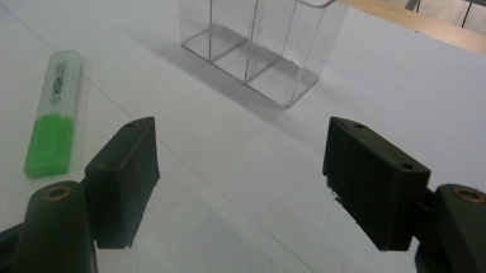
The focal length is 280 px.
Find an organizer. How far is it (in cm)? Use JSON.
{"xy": [263, 15], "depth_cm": 18.2}
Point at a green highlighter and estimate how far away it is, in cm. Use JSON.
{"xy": [50, 149], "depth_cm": 17.1}
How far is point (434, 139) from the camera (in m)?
0.206
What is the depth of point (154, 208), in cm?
16.3
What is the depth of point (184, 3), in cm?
23.1
